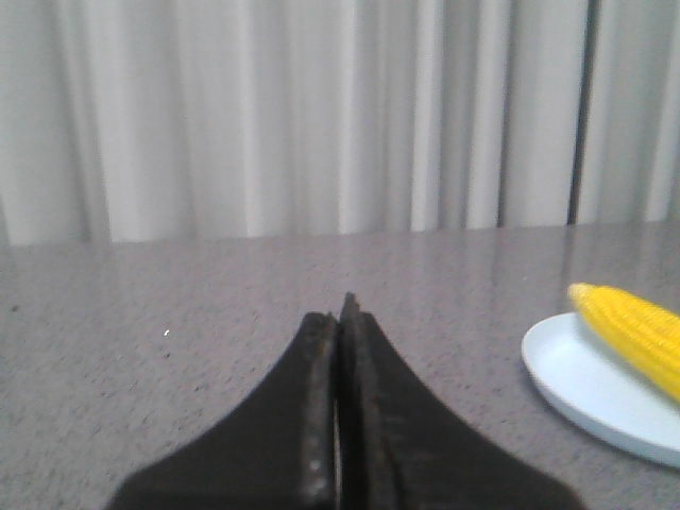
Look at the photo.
Find out if the plate at column 579, row 384 is farther than 20 cm from the camera
Return a boolean. True
What depth does the camera see the point at column 292, row 327 at (centimetres)? 47.1
Do you think the point at column 357, row 396 or the corn at column 632, row 330 is closer to the camera? point at column 357, row 396
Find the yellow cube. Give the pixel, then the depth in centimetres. Can't see any yellow cube.
Verify: the point at column 453, row 373 has smaller depth from the camera than the point at column 404, row 411. Return a boolean. False
